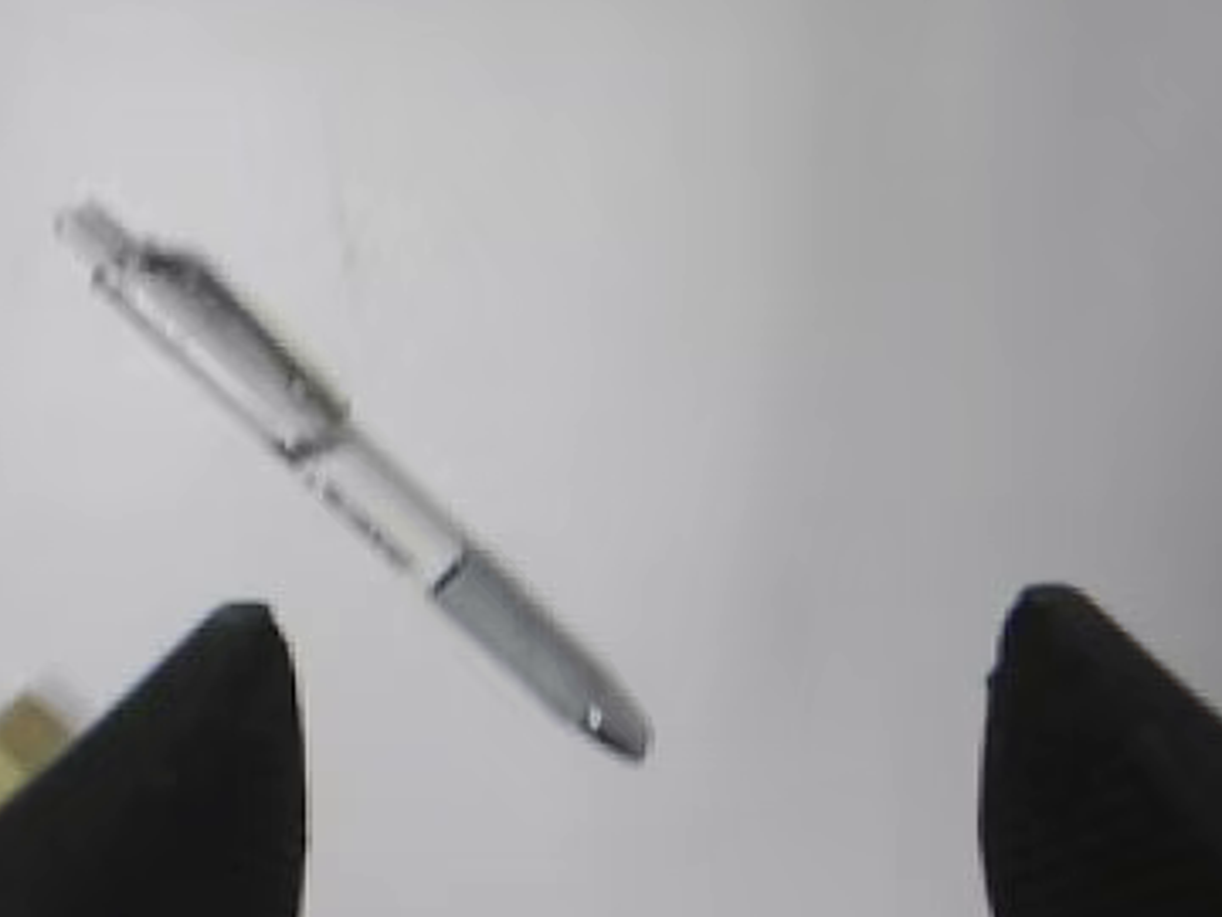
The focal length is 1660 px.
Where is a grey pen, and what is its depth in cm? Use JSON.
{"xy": [178, 300], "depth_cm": 29.0}
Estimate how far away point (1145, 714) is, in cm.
9.9
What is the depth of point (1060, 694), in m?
0.103
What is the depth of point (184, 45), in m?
0.285
